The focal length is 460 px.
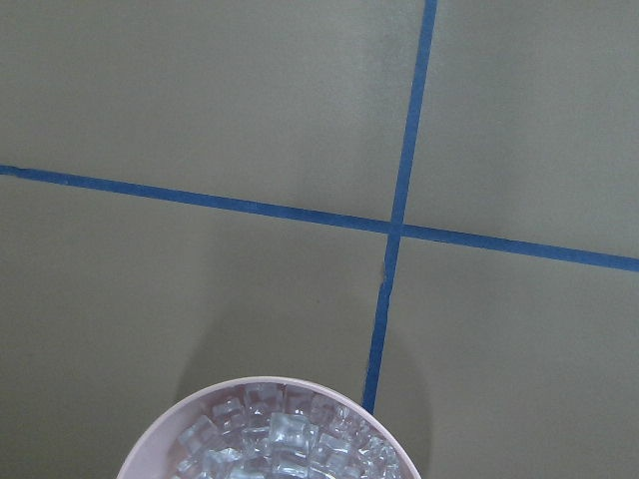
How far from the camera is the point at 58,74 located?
0.418 metres

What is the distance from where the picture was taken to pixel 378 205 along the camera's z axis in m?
0.378

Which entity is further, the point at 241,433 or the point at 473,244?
the point at 473,244

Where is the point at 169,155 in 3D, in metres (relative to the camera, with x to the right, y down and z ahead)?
(-0.131, -0.072, 0.401)

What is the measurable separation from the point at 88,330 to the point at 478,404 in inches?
12.85

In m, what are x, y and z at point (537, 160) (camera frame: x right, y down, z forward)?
(0.173, -0.062, 0.369)

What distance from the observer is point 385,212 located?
377mm

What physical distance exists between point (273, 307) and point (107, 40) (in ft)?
0.933

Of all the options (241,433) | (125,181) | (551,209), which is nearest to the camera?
(241,433)

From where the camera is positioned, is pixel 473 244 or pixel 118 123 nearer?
pixel 473 244

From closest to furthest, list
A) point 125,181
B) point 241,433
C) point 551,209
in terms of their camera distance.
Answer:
point 241,433
point 551,209
point 125,181

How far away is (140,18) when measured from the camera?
1.362ft

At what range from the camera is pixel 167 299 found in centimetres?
38.9

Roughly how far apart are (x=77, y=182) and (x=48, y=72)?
0.108 m

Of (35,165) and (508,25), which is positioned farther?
(35,165)

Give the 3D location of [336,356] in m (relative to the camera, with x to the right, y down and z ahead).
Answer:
(0.013, 0.095, 0.370)

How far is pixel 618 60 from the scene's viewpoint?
14.54 inches

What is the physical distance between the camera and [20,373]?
1.300 ft

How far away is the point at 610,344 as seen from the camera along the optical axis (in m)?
0.351

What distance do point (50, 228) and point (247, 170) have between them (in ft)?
0.598

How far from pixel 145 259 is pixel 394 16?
297 millimetres

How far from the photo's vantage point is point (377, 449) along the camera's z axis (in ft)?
0.995

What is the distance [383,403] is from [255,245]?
0.164 m
